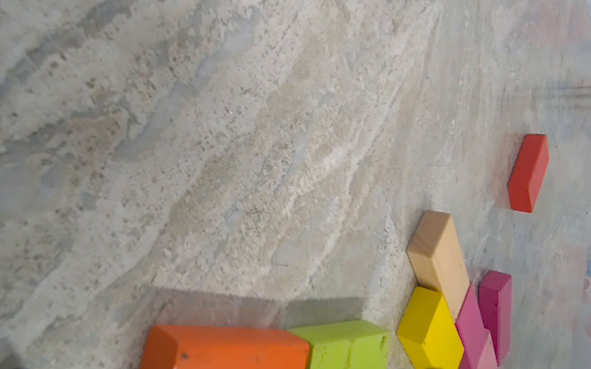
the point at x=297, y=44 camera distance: 5.8 in
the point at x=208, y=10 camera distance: 4.6 in
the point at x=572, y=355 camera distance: 29.3 in
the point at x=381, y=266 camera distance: 8.5 in
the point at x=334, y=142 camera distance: 6.8 in
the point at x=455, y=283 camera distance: 10.1 in
